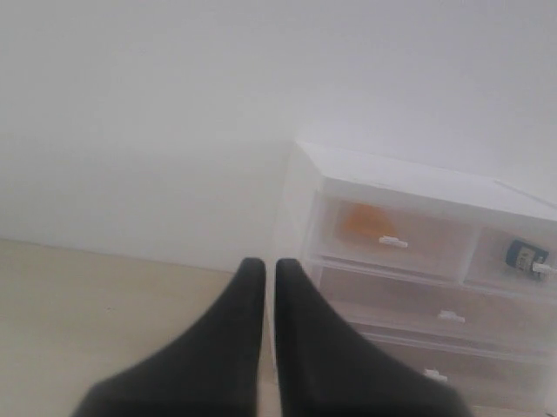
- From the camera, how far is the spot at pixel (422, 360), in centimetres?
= 51.5
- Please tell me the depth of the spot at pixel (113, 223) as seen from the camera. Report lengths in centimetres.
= 70.1
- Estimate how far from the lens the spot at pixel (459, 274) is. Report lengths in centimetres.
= 48.9
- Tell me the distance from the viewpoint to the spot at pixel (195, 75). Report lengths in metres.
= 0.637
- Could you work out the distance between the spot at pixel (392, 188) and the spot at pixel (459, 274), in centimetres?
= 13.7
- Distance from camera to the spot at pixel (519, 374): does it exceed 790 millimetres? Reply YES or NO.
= NO
